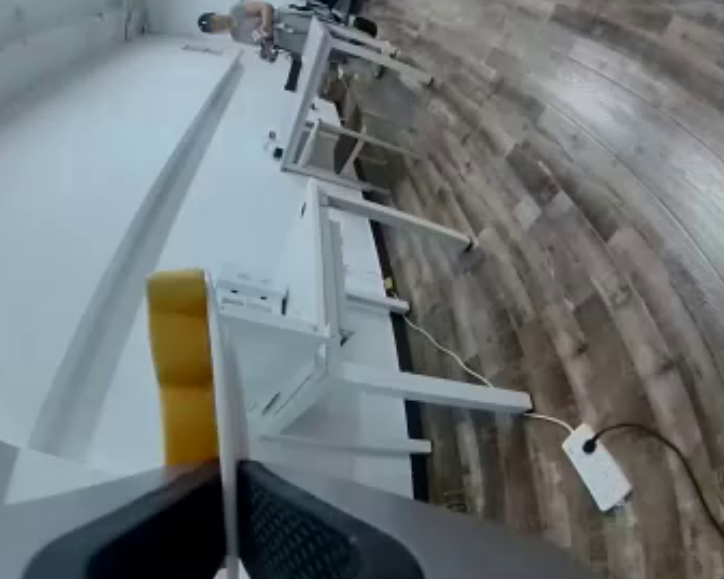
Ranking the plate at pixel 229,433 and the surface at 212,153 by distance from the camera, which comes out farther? My answer is the surface at 212,153.
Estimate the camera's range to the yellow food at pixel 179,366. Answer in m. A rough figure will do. Somewhere near 0.10 meters.
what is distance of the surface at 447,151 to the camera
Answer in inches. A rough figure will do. Looks like 72 inches.
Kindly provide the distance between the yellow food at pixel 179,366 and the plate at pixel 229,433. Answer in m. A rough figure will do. 0.03 meters
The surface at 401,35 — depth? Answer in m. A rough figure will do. Estimated at 2.59 meters.
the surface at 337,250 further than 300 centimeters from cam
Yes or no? no
